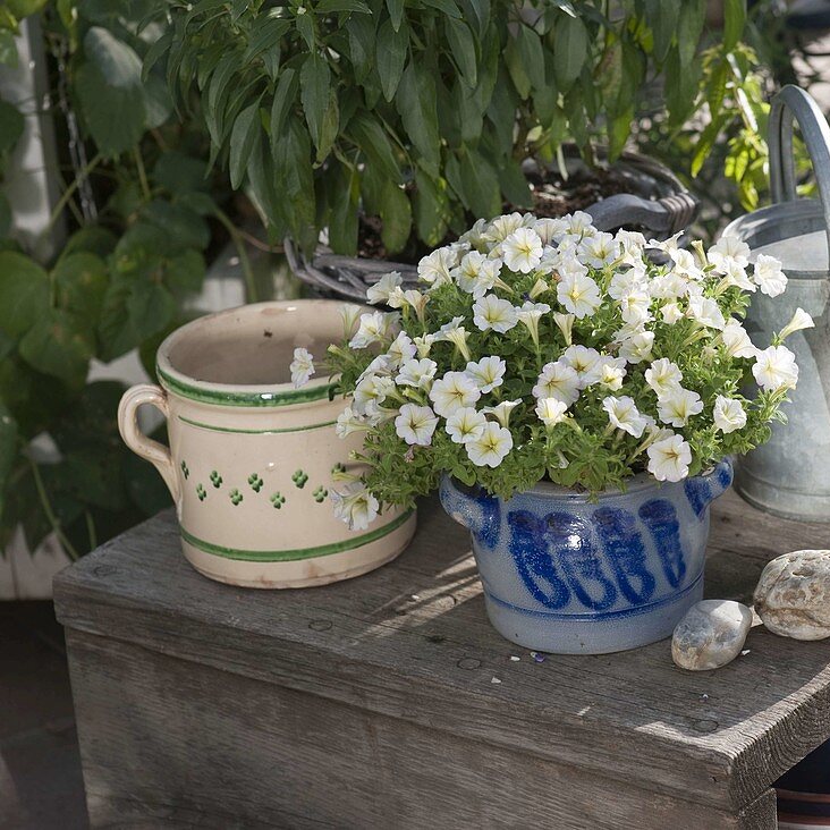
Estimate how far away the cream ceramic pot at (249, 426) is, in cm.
287.4
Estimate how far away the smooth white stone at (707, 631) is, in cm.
273.0
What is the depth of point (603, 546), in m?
2.742
